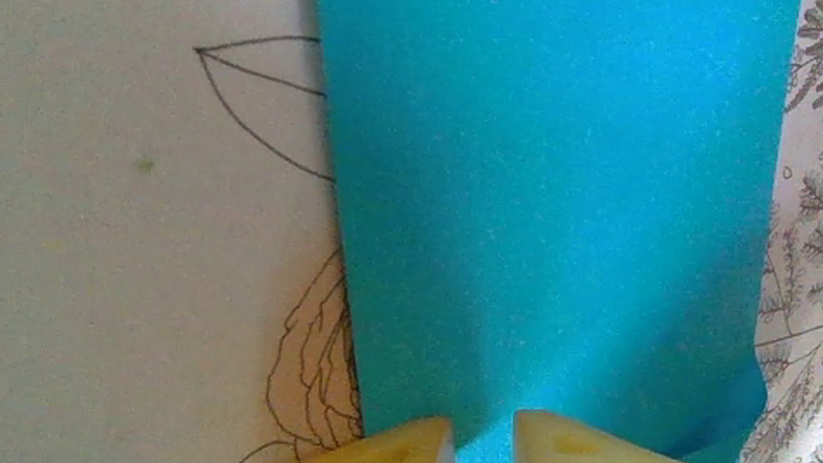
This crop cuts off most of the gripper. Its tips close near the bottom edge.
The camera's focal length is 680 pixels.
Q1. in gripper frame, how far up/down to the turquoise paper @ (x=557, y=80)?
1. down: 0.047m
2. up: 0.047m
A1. 2.

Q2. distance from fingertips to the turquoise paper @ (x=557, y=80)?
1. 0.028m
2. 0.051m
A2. 2.

